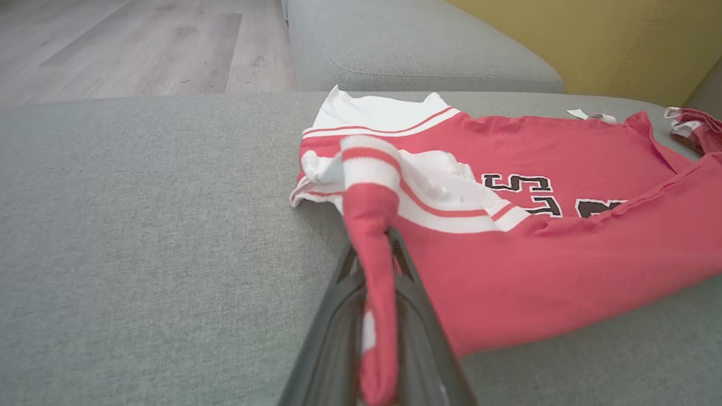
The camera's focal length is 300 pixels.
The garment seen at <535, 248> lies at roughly 7 inches from the camera.
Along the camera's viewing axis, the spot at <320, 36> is 26 inches out.
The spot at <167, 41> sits 57 inches from the camera.
